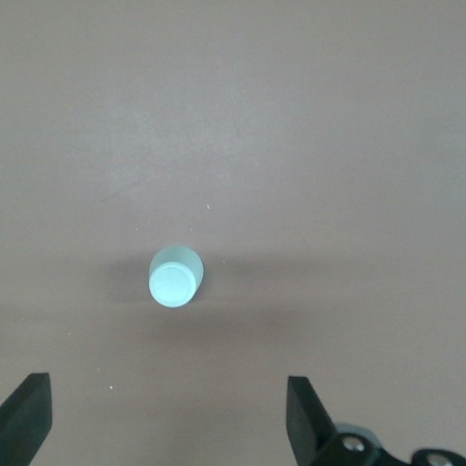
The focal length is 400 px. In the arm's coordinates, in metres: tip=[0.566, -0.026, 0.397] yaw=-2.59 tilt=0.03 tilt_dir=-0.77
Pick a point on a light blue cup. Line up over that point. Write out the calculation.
Light blue cup: at (177, 266)
Where the gripper would land: (190, 264)
Offset right in the image ≈ -0.015 m
Offset up in the image ≈ 0.000 m
Image right, in the arm's axes = (cos(yaw), sin(yaw)) = (cos(-2.59), sin(-2.59)) = (-0.852, -0.524)
Image up, in the arm's axes = (-sin(yaw), cos(yaw)) = (0.524, -0.852)
Move = offset right · image right + offset up · image up = -0.015 · (-0.852, -0.524) + 0.000 · (0.524, -0.852) = (0.013, 0.008) m
New position = tip + move = (0.566, -0.026) + (0.013, 0.008) = (0.579, -0.018) m
Distance to move = √(0.013² + 0.008²) = 0.015 m
Lined up to begin with (within 0.02 m)? 0.015 < 0.02, so yes
